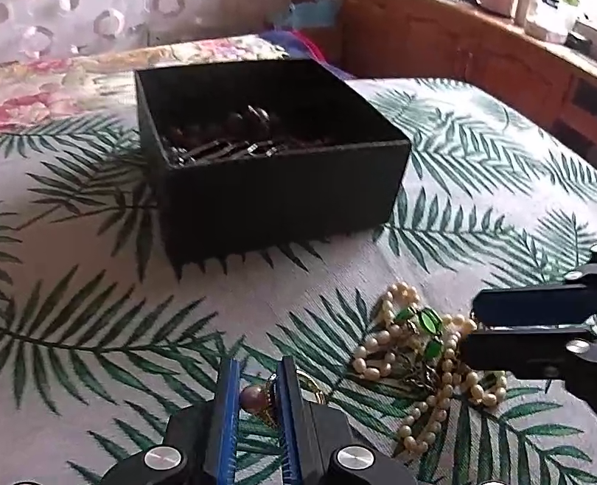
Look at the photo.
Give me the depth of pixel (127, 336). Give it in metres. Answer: 0.185
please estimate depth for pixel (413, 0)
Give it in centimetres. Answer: 153.2
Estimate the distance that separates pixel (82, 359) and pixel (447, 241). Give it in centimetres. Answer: 21.0
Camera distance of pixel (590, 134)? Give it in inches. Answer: 44.0
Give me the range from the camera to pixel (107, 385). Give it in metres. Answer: 0.165
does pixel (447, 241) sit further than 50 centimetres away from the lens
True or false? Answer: False.
